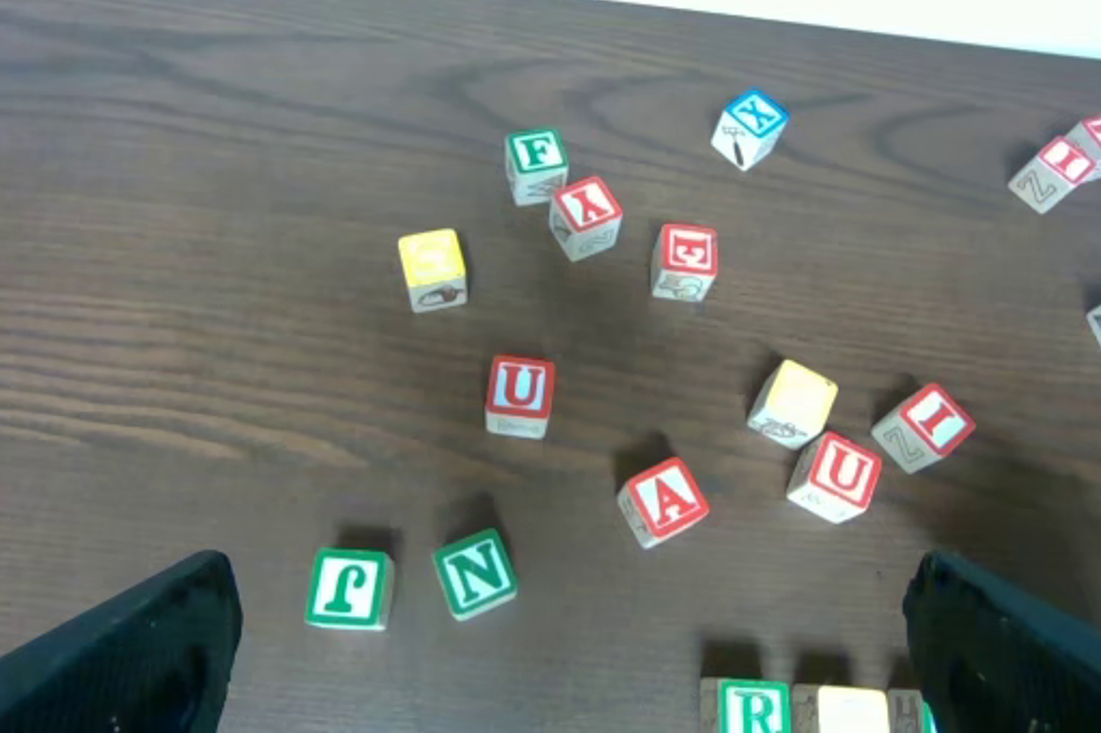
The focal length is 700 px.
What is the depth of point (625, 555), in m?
0.337
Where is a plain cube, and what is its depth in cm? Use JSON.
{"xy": [789, 412], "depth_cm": 34.5}
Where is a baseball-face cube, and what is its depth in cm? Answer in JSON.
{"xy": [584, 216], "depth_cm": 38.0}
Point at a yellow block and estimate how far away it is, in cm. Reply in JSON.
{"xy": [429, 251], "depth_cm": 36.1}
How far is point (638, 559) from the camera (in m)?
0.336
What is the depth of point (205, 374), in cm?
35.4
